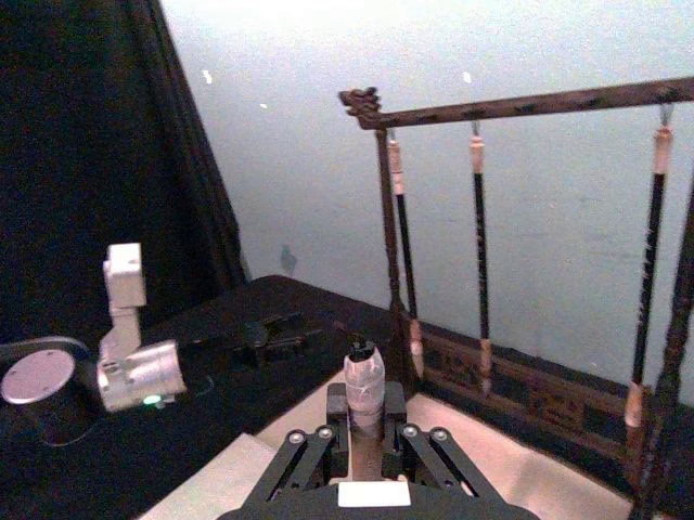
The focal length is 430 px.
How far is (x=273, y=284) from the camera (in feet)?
3.128

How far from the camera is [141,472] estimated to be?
49.3 centimetres

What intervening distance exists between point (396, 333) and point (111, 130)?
2.516 ft

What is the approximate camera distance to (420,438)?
0.435 feet

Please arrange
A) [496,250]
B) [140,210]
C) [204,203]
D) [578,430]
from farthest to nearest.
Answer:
[204,203] → [140,210] → [496,250] → [578,430]

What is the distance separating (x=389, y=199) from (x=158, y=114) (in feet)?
2.436

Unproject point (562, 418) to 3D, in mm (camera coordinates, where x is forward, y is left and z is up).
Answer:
(377, -194, -141)

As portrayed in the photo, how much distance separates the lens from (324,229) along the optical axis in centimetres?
81.1

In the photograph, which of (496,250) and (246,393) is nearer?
(496,250)

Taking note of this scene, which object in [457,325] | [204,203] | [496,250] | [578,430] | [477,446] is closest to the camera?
[578,430]

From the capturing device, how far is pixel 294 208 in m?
0.856

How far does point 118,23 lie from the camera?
2.876 feet

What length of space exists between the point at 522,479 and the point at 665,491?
0.382 feet

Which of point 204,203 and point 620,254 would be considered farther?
point 204,203

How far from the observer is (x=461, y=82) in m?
0.504

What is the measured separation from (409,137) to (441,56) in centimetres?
11.2

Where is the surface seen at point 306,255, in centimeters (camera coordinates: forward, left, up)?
(89.2, 7.9, 1.1)

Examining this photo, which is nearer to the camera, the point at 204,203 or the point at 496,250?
the point at 496,250

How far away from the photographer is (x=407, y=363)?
0.499 metres

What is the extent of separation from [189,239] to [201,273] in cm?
9.0

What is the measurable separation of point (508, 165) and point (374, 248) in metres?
0.284

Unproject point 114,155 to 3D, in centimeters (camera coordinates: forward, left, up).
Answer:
(89.7, 48.7, 22.2)

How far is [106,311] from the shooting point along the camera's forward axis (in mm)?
923
